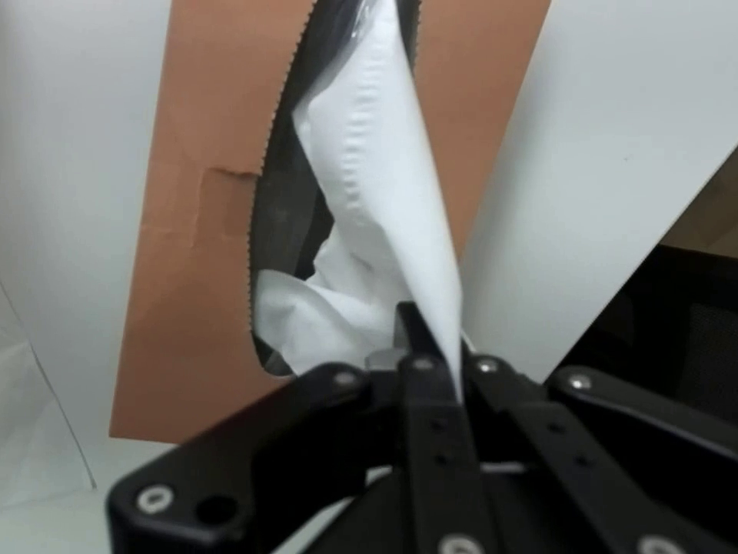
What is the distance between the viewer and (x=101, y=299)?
1.019 feet

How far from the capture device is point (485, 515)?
0.076m

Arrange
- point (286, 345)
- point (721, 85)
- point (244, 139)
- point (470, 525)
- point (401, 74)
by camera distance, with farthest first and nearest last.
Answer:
point (721, 85)
point (286, 345)
point (244, 139)
point (401, 74)
point (470, 525)

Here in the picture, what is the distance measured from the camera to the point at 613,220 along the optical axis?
1.194 feet

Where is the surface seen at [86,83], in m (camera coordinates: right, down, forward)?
(-0.140, -0.096, 0.269)

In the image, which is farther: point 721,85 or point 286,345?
point 721,85

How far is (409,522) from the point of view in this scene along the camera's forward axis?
0.076 m

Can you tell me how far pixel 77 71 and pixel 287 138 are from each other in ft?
0.511

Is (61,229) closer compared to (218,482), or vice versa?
(218,482)

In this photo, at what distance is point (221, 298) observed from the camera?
0.196 metres

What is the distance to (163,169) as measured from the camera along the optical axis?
17.6 cm

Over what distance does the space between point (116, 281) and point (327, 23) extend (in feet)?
0.676

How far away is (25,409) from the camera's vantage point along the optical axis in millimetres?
324

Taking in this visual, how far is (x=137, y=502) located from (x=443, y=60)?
0.156 metres

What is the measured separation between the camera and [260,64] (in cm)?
17.0

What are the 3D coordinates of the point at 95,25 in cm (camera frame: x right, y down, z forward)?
(-13.1, -12.1, 26.1)

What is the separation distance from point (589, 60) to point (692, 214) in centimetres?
108.8

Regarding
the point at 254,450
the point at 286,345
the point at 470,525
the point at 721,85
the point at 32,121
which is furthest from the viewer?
the point at 721,85

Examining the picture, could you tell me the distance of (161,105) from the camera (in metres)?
0.169

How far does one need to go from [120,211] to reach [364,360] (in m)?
0.187

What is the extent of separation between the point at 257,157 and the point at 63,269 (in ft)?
0.598

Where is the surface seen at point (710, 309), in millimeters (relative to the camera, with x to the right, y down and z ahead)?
(258, 25, 451)

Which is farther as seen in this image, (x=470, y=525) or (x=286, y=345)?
(x=286, y=345)
